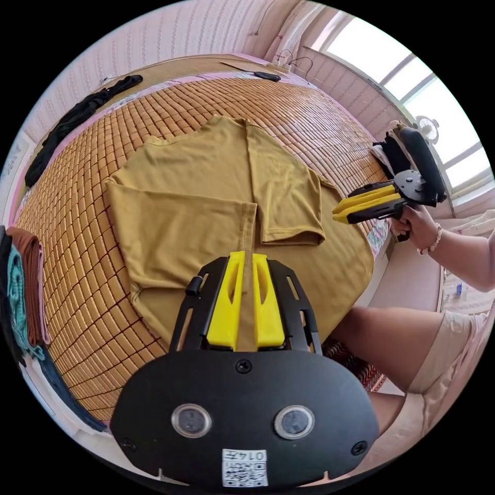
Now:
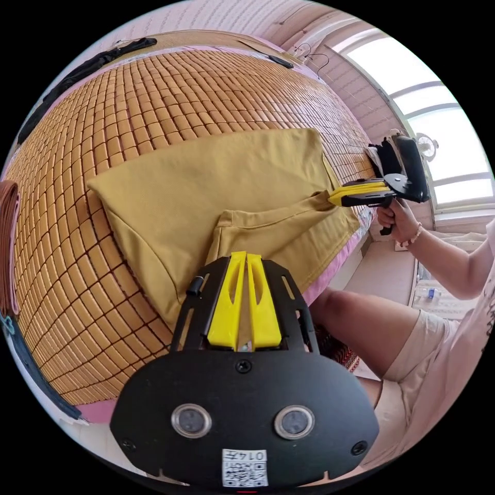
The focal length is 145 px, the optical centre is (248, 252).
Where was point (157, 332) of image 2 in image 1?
hidden
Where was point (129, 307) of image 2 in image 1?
[154, 347]
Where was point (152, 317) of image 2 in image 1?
hidden
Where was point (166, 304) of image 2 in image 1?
hidden
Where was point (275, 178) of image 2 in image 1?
[277, 214]
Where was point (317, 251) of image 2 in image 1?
[329, 279]
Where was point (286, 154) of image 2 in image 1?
[286, 184]
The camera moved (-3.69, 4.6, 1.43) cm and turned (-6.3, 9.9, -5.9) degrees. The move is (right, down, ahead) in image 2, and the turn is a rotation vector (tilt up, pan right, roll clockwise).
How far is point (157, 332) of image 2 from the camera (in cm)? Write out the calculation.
Same point in image 1: hidden, so can't triangulate
Depth by eye ≈ 17.3 cm
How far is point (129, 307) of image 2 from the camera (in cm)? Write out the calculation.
Same point in image 1: (154, 347)
Lens distortion: too large to triangulate
Depth by eye ≈ 15.9 cm
